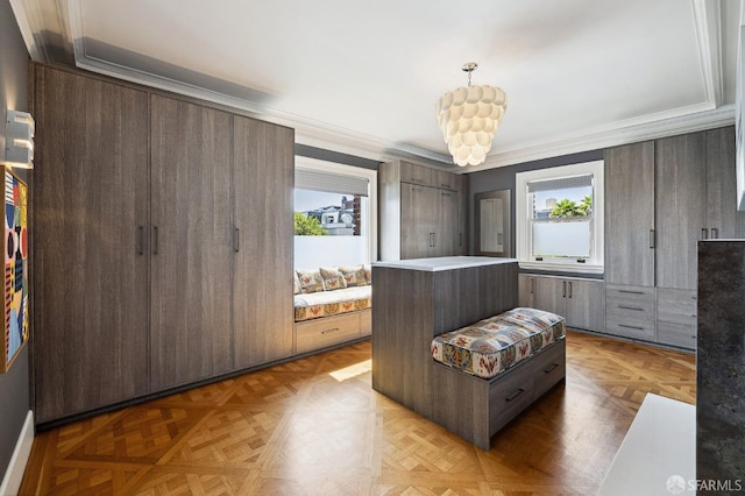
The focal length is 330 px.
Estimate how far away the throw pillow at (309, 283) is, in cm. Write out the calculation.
Endpoints: (296, 279), (323, 279)
True size ≈ 33.4 cm
Size in pixels = 323 − 296 = 27 px
Distance from the camera = focal length × true size ÷ size in pixels = 330 × 33.4 ÷ 27 = 408.2 cm
